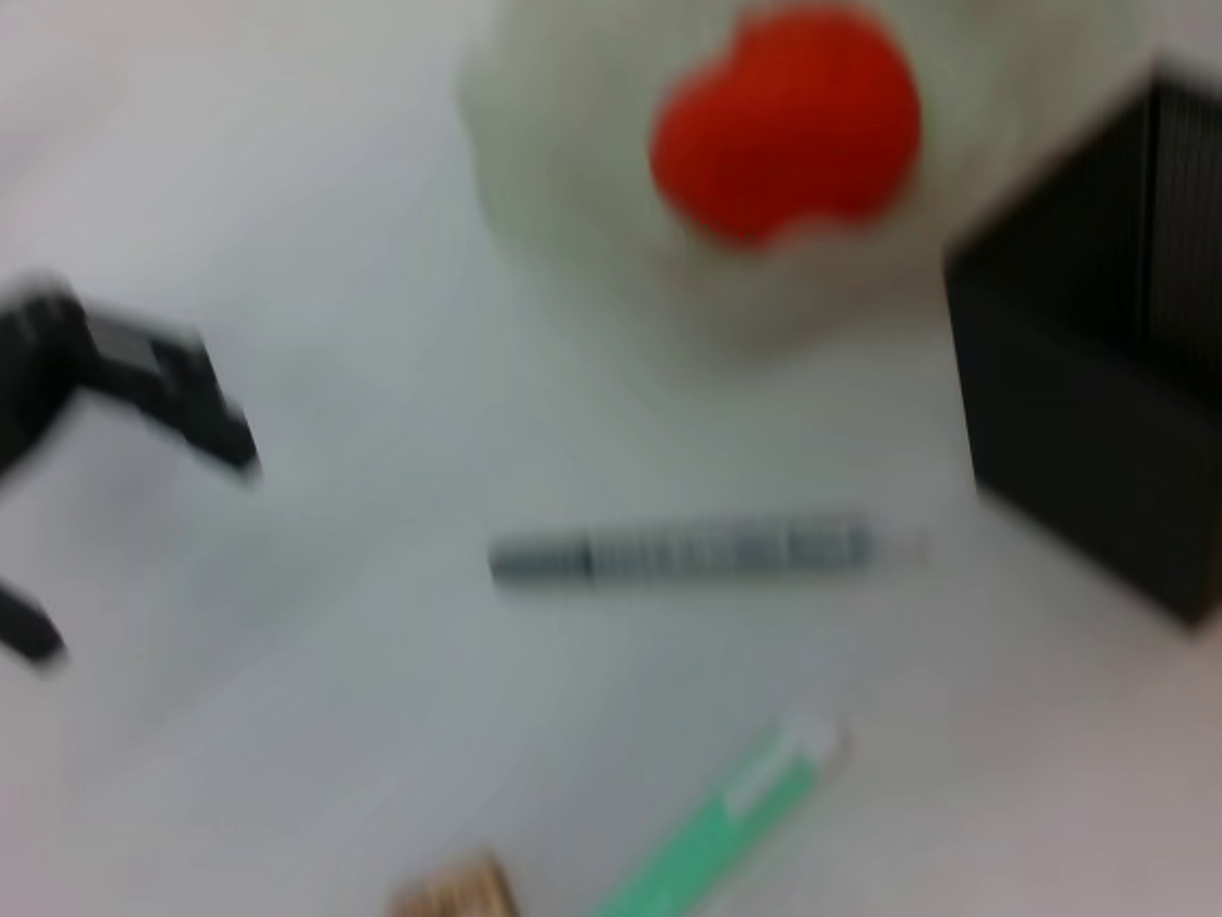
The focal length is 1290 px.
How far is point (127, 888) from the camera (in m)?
0.40
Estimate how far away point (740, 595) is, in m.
0.39
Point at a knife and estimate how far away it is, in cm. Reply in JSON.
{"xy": [697, 873], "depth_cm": 34.2}
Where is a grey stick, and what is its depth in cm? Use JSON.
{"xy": [684, 552], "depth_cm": 40.0}
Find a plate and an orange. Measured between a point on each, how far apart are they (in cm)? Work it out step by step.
Plate: at (562, 137), depth ≈ 47.3 cm
Orange: at (789, 118), depth ≈ 39.7 cm
Offset across the image ≈ 7.0 cm
Depth offset = 47.3 − 39.7 = 7.6 cm
Distance = √(offset across the image² + depth offset²) = √(7.0² + 7.6²) = 10.3 cm
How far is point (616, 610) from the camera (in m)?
0.40
